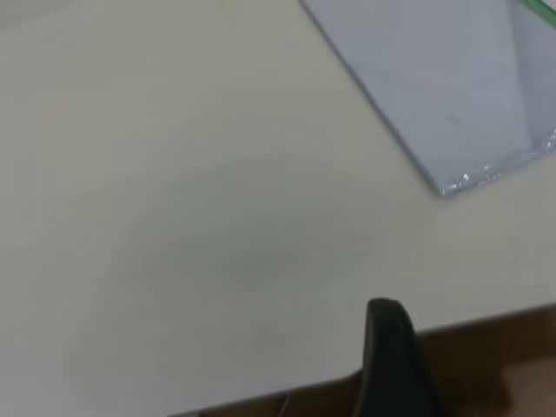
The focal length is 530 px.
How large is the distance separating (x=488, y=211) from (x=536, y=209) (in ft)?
0.146

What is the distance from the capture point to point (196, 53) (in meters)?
0.605

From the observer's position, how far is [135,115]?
571 millimetres

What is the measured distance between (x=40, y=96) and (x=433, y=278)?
1.491ft

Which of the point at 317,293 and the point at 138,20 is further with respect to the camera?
the point at 138,20

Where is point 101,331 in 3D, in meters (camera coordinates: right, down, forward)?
(-0.161, 0.103, 0.474)

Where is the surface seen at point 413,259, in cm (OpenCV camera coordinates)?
(11.9, 4.1, 49.3)

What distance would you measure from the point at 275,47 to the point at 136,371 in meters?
0.374

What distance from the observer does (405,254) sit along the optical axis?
1.624 ft

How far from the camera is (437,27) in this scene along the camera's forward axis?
60.2cm

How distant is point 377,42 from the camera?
23.49 inches

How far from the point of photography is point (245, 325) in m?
0.472

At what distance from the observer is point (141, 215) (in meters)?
0.521

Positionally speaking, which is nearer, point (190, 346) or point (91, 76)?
point (190, 346)

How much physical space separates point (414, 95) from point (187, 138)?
244 millimetres

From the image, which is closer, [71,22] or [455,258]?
[455,258]

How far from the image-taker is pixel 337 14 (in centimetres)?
61.8

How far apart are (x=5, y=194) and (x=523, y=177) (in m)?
0.511

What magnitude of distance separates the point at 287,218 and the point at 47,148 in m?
0.263

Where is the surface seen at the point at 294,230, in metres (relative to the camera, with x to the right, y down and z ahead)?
(0.010, 0.015, 0.509)

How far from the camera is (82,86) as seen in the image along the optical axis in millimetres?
591
